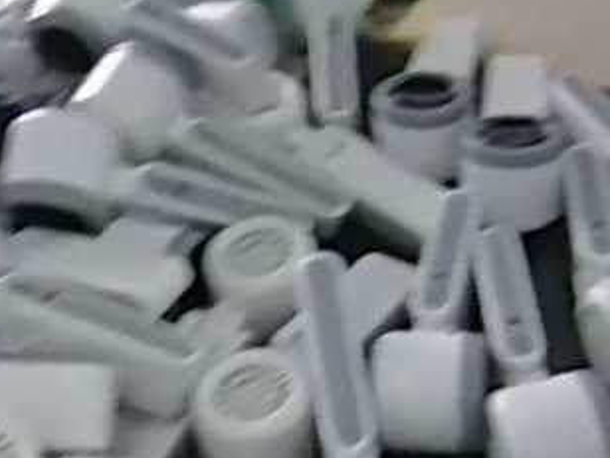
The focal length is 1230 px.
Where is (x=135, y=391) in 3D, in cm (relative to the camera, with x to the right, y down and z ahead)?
(-8.3, 7.9, 60.4)

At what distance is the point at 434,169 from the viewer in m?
0.716

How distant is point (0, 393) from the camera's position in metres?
0.556

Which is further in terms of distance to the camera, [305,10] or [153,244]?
[305,10]

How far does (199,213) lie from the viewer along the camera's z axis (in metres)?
0.672

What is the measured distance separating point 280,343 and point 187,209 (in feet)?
0.326

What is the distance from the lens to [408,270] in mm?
654

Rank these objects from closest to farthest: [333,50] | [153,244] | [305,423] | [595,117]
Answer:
[305,423]
[153,244]
[595,117]
[333,50]

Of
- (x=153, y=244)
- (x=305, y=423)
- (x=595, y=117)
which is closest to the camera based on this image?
(x=305, y=423)

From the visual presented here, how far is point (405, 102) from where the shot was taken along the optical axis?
28.29 inches

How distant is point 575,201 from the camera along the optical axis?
2.192ft

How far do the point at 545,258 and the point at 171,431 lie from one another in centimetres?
21.8

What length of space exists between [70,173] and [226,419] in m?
0.170

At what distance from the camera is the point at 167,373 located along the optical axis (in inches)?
23.26

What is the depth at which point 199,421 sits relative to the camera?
588 mm

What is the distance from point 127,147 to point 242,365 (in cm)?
15.2

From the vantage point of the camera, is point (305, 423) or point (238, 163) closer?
point (305, 423)

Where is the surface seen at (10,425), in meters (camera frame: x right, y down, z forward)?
(-0.129, 0.086, 0.546)

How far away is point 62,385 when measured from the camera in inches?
22.23

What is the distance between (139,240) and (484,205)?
0.645ft

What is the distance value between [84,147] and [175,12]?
12.1cm

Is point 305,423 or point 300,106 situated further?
point 300,106

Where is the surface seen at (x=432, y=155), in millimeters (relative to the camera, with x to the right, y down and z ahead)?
(74, -43, 712)
